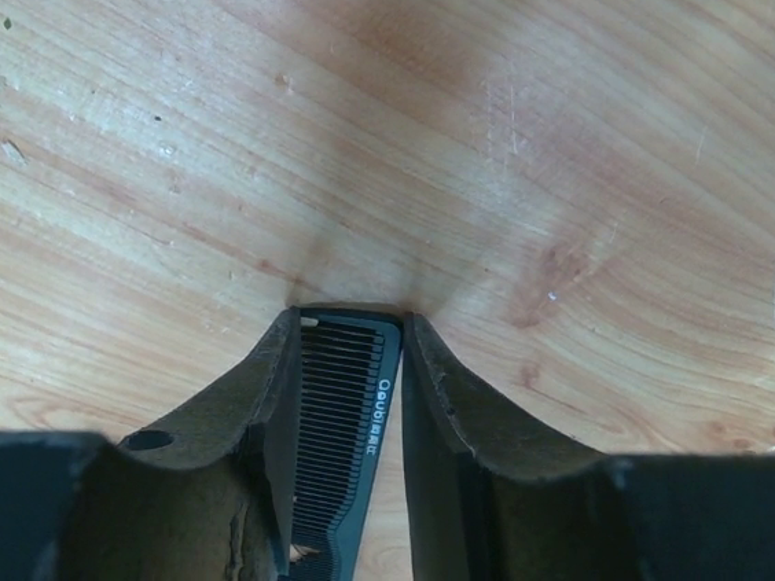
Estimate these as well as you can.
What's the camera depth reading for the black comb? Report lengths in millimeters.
149 mm
